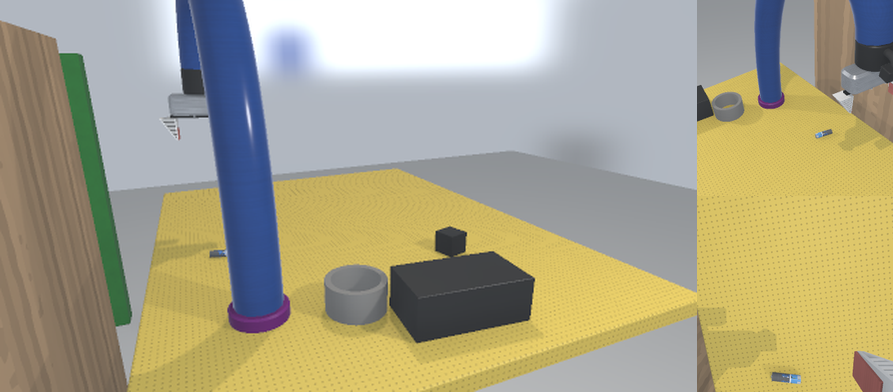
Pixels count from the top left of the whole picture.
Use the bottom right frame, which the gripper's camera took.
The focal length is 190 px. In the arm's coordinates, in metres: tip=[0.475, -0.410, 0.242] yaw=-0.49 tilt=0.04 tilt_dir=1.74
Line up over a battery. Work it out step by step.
Battery: pixel (786, 378)
Where the gripper would land: (772, 295)
Error right in the picture ~ 0.024 m
Error up in the picture ~ -0.140 m
Picture right, in the arm's axes = (cos(yaw), sin(yaw)) = (cos(-0.49), sin(-0.49)) = (0.882, -0.471)
Picture up, in the arm's axes = (-sin(yaw), cos(yaw)) = (0.471, 0.882)
Move = error right * picture right + error up * picture up = 0.024 * (0.882, -0.471) + (-0.140) * (0.471, 0.882) = (-0.045, -0.135) m
New position = tip + move = (0.475, -0.410) + (-0.045, -0.135) = (0.430, -0.545) m
Distance to move = sqrt((-0.045)**2 + (-0.135)**2) = 0.142 m
Already lined up (within 0.02 m)? 0.142 >= 0.02, so no
